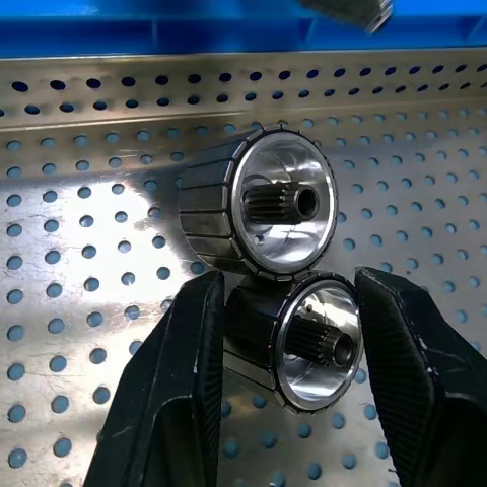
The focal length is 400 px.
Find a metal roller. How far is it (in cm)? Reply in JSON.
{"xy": [293, 334], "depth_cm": 10.1}
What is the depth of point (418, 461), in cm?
6.6
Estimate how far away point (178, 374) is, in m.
0.06
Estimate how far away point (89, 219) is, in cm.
17.6
